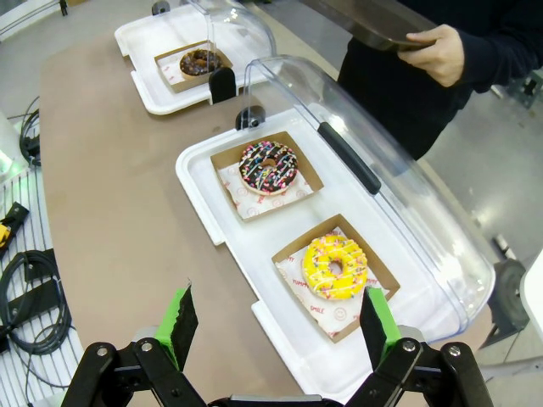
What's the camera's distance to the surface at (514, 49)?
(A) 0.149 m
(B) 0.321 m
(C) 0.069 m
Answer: B
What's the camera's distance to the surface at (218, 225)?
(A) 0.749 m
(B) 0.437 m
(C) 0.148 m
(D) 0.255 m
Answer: B
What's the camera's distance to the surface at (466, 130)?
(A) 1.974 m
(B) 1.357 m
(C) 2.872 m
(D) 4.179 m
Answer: A
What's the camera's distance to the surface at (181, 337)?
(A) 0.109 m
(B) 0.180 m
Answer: A
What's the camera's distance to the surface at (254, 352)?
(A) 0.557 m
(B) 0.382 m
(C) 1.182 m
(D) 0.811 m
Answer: B
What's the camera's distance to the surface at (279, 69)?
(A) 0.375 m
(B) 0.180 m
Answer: A
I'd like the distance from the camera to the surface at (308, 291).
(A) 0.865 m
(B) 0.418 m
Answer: B
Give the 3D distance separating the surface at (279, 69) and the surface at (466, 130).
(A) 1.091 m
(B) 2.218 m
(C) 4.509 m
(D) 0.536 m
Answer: B
